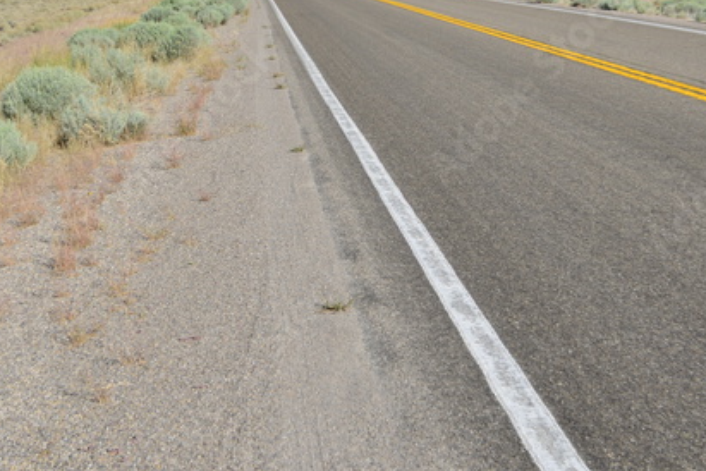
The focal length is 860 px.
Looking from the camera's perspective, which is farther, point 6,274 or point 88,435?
point 6,274

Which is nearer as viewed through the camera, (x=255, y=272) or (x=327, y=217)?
(x=255, y=272)

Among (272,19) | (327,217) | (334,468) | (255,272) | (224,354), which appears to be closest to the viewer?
(334,468)

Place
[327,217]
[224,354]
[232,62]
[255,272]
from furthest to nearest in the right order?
[232,62] → [327,217] → [255,272] → [224,354]

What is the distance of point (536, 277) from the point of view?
5.17 meters

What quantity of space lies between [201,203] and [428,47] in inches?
411

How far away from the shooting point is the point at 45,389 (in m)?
4.15

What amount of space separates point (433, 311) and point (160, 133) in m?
6.36

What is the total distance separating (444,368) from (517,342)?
1.49ft

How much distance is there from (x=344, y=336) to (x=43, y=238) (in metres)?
2.96

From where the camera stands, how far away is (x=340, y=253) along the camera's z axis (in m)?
5.81

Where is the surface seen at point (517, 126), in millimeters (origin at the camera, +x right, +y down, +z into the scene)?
(1779, -1197, 9272)

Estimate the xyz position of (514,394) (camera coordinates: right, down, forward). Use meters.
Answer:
(0.70, 0.68, 3.87)

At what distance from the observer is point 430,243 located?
5.85 m

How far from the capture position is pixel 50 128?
9.87 m

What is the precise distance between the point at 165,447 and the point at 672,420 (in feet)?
6.77

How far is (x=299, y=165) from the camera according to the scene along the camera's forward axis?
8241 millimetres

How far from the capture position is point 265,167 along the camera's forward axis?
829 centimetres

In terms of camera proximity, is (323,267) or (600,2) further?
(600,2)

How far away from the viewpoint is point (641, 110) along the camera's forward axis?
9808mm

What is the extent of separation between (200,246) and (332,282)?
1.28 meters

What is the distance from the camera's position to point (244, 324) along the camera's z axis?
15.7 ft

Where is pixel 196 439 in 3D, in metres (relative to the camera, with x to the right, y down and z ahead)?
(-0.65, 0.82, 3.66)
